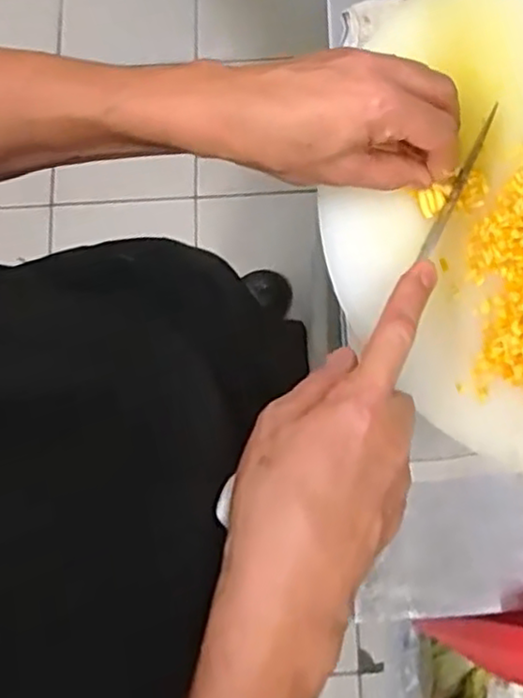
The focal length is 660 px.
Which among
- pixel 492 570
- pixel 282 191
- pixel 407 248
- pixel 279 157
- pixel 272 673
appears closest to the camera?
pixel 272 673

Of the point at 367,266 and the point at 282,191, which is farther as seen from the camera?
the point at 282,191

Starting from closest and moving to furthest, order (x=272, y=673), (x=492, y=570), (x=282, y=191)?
(x=272, y=673)
(x=492, y=570)
(x=282, y=191)

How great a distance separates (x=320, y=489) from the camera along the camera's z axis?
32.3 centimetres

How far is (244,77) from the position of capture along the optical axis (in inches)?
13.37

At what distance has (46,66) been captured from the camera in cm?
36.4

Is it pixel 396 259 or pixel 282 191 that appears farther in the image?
pixel 282 191

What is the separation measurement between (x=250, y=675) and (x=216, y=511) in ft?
0.250

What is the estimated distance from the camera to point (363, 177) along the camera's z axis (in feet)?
1.214

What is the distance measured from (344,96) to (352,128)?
0.018 m

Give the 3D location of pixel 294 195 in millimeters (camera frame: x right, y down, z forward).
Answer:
(71, -336, 1401)

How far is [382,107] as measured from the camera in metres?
0.323

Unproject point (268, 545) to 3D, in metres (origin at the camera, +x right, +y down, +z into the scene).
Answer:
(0.007, 0.080, 0.325)

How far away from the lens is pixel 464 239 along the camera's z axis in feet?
1.351

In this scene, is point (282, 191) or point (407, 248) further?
point (282, 191)

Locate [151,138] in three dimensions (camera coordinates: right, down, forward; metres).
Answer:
(-0.061, -0.118, 0.362)

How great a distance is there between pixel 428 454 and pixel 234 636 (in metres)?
0.247

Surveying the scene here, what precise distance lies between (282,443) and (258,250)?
1158mm

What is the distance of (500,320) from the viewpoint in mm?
409

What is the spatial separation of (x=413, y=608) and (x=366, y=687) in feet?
3.349

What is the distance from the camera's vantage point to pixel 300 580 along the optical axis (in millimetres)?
320

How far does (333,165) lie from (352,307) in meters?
0.104

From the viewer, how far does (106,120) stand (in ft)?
1.167
